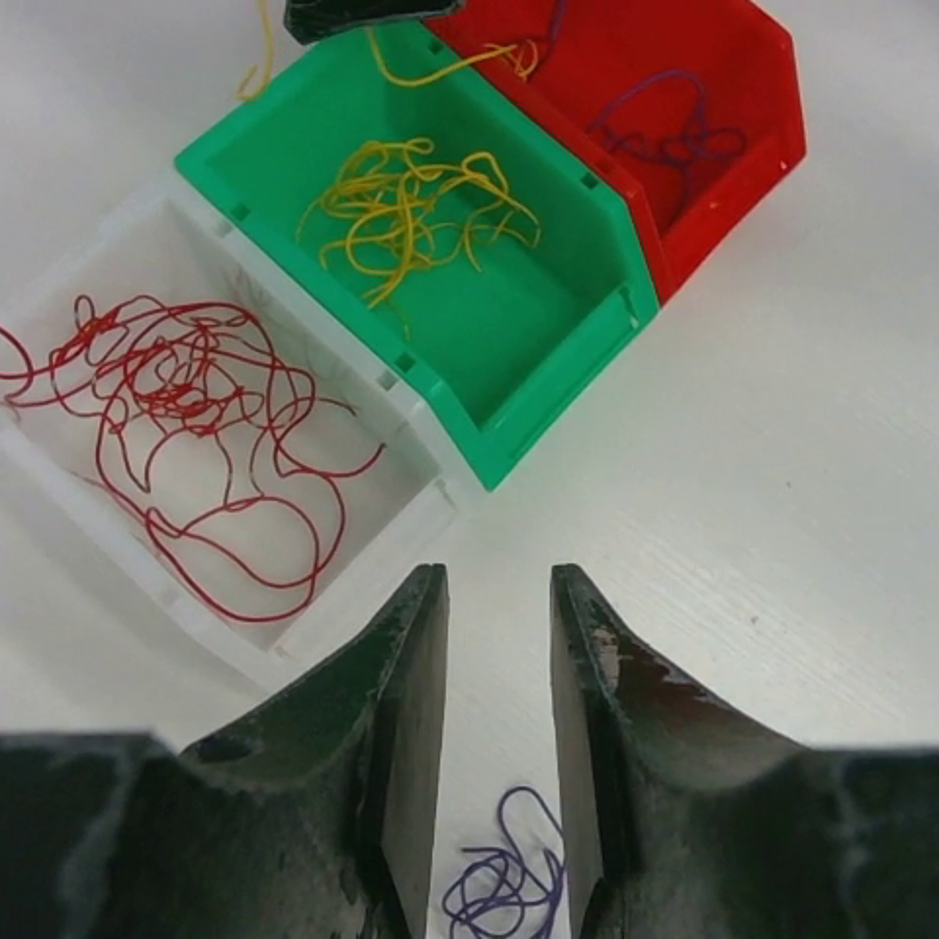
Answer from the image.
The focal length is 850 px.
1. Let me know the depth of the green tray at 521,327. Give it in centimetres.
41.4 centimetres
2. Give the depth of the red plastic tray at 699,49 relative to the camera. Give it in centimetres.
41.3 centimetres
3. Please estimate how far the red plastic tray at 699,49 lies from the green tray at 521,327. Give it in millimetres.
162 millimetres
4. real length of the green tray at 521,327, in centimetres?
18.1 centimetres
